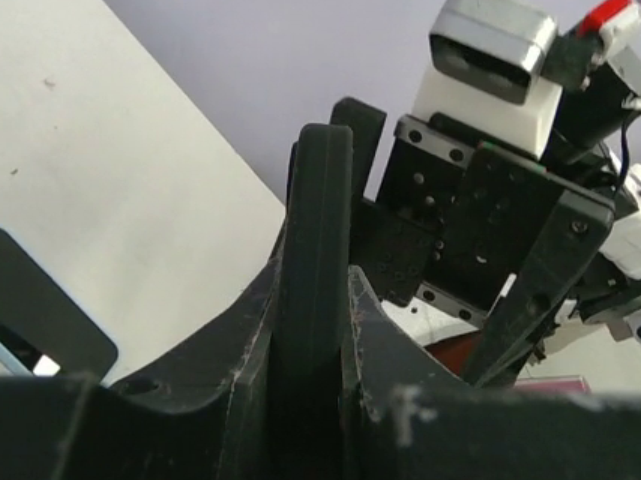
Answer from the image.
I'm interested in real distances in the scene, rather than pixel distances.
How much is the distance from the spot at column 131, row 249 to the spot at column 213, row 341? approx. 514 millimeters
How much is the distance from the spot at column 532, row 191 to the spot at column 57, row 62? approx. 539 millimeters
How much is the distance from the spot at column 146, row 33 to the spot at column 322, row 134? approx. 723 millimeters
How far back from the lens is the spot at column 322, row 134? approx. 127 millimeters
